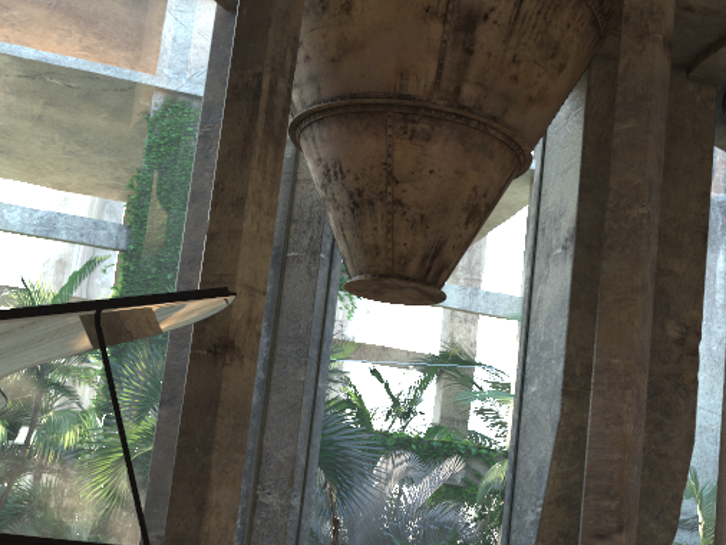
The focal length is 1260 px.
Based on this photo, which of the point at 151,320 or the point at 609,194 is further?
the point at 609,194

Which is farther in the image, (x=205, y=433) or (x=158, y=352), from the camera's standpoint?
(x=158, y=352)

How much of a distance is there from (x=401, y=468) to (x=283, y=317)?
106 ft

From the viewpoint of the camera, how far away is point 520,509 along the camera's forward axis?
11361 mm

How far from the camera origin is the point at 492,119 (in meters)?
9.74

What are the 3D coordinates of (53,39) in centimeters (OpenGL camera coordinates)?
(-1176, 888, -5120)

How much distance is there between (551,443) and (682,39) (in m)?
3.84

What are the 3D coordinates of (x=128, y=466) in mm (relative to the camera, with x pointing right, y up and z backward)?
(-293, -246, -1613)

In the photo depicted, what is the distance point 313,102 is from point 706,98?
4136 mm

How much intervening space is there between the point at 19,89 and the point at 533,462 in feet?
131

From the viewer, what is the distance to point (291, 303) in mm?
12641

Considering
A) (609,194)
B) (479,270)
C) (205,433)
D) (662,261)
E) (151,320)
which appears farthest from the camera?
(479,270)

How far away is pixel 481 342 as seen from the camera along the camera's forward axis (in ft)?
86.5

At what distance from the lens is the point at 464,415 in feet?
175

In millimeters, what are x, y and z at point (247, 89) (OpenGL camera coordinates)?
(-745, 1194, -8580)

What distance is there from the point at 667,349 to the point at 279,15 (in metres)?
4.82

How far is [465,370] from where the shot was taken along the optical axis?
178 ft

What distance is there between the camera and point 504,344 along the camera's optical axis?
26.2 metres

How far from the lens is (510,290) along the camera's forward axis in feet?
87.1

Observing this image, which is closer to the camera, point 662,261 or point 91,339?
point 91,339

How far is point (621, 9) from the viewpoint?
9674mm

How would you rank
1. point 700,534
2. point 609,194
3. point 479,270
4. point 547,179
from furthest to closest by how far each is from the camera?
point 479,270
point 700,534
point 547,179
point 609,194

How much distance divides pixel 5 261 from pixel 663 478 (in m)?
17.4
